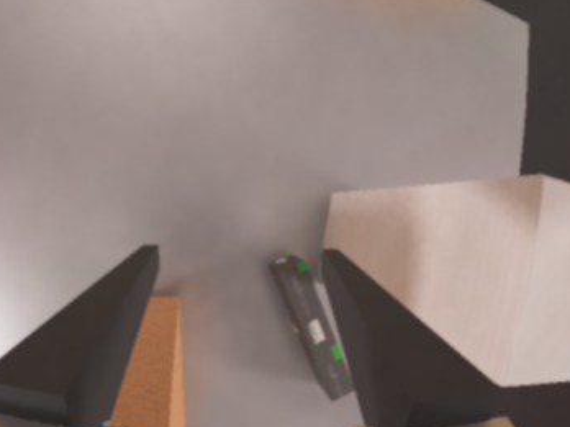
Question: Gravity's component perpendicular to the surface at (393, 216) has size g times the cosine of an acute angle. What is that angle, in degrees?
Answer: ~90 deg

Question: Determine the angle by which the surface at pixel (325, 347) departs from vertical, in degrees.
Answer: ~90 deg

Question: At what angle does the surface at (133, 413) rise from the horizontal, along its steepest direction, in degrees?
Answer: ~90 deg

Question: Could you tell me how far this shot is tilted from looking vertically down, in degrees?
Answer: ~13 deg

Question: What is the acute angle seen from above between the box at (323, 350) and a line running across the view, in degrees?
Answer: ~68 deg

